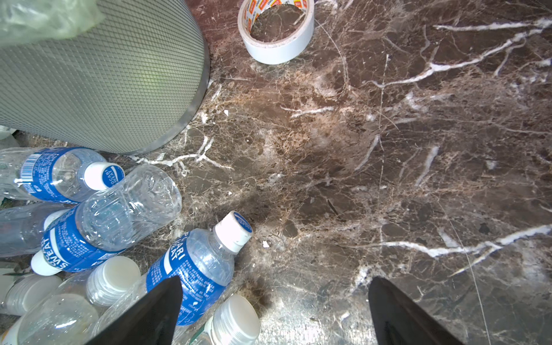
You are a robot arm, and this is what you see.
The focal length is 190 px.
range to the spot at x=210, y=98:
25.4 centimeters
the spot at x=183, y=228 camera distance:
23.0 centimeters
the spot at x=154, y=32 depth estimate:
17.6 centimeters
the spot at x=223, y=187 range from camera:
22.9 centimeters
